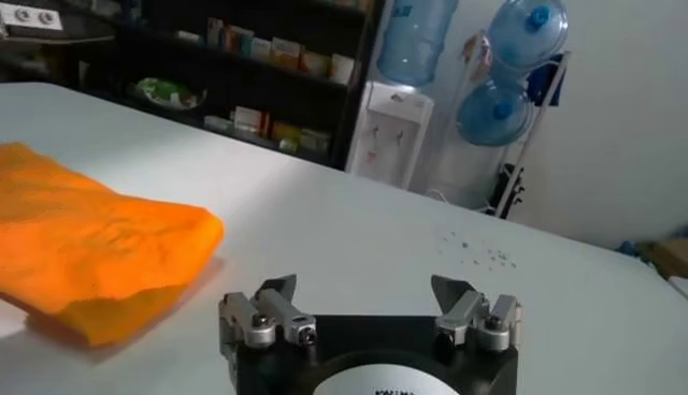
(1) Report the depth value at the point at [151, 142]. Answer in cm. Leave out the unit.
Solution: 57.1
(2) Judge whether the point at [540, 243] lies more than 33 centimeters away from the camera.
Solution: yes
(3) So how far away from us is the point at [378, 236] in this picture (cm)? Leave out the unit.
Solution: 46.7
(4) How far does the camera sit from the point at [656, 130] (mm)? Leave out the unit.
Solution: 1662
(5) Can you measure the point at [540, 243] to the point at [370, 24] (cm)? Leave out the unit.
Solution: 129.3
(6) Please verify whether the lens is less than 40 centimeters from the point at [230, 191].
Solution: no
